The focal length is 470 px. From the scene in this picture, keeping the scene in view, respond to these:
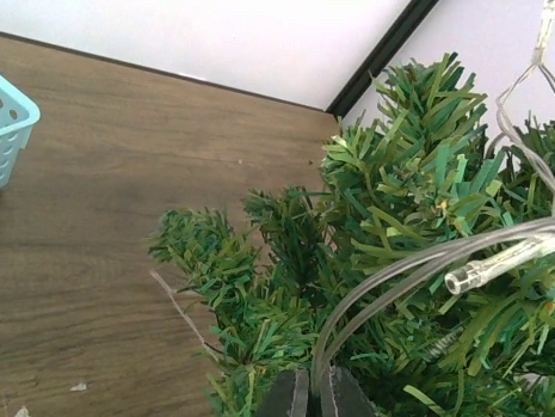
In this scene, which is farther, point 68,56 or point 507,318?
point 68,56

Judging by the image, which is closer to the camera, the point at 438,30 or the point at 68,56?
the point at 68,56

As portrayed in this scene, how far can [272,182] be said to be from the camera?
664mm

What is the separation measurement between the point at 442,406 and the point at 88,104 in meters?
0.542

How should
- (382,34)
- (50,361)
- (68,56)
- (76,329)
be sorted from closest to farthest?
(50,361), (76,329), (68,56), (382,34)

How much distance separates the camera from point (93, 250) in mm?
435

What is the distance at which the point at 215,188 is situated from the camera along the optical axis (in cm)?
58.8

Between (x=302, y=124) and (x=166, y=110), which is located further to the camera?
(x=302, y=124)

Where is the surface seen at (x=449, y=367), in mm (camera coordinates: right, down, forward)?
(50, 46, 131)

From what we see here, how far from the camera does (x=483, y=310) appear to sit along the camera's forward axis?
0.370 ft

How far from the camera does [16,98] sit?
0.387 metres

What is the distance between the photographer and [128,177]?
52.2cm

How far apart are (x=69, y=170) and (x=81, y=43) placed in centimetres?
25.7

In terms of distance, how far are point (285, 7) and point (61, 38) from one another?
329mm

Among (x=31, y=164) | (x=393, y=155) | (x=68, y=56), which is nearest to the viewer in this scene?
(x=393, y=155)

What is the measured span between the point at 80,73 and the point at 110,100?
0.051 m

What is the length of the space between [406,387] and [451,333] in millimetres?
21

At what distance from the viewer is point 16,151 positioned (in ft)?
1.303

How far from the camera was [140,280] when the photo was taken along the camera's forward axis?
440mm

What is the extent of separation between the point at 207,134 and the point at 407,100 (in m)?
0.530

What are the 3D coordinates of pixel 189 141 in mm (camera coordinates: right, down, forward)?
(-114, -87, 623)

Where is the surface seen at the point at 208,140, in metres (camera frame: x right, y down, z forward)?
(-0.093, -0.092, 0.649)

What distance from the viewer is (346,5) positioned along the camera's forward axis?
794mm
